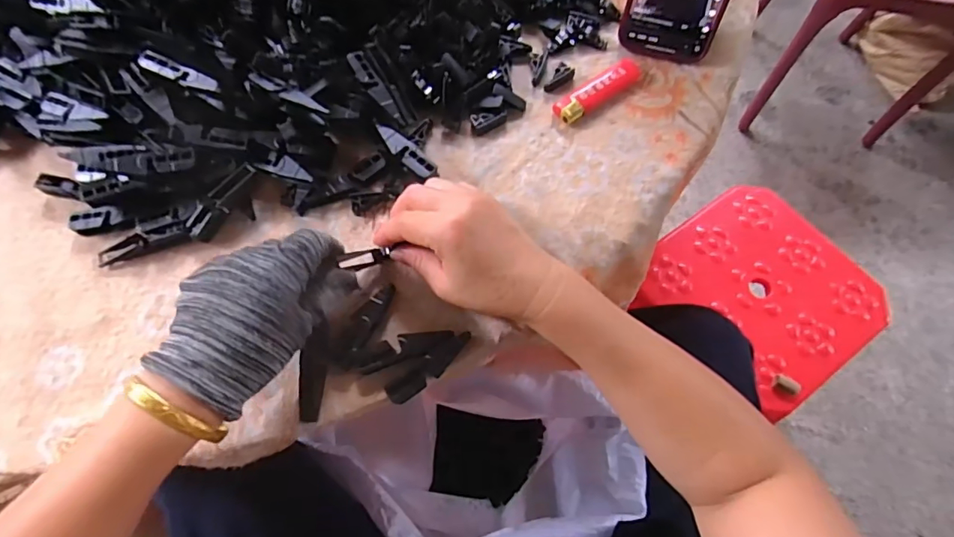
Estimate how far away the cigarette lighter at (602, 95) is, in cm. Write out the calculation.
Opposite edges: (556, 116), (638, 65)
Actual size ≈ 7.9 cm
Size in pixels = √((638 - 556)² + (116 - 65)²) = 97 px
Focal length ≈ 490 px
Distance from the camera = focal length × actual size / size in pixels = 490 × 7.9 / 97 = 39.9 cm
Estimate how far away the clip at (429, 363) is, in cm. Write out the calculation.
Opposite edges: (390, 400), (470, 334)
Actual size ≈ 7.0 cm
Size in pixels = √((470 - 390)² + (400 - 334)²) = 104 px
Distance from the camera = focal length × actual size / size in pixels = 490 × 7.0 / 104 = 33.0 cm
